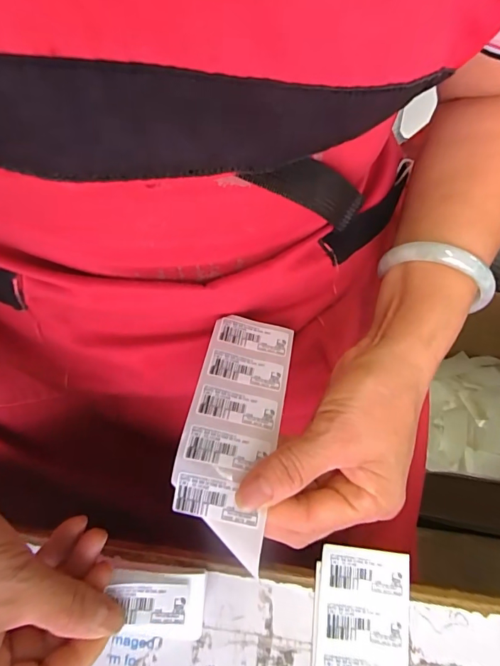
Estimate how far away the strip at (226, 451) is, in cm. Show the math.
Endpoints: (290, 329), (253, 577)
Actual size ~ 14.3 cm
Size in the image = sqrt((290 - 253)**2 + (577 - 329)**2) = 251 px
Focal length ~ 430 px
Distance = focal length * actual size / size in the image = 430 * 14.3 / 251 = 24.5 cm
